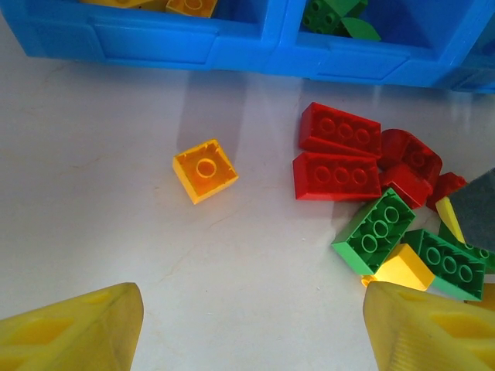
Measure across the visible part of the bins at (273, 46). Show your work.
True size ≈ 31.5 cm
Edges: (21, 46), (472, 46)
Size in pixels = 472 - 21 = 451 px
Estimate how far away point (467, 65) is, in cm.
25.2
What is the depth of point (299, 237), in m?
0.23
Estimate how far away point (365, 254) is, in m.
0.22
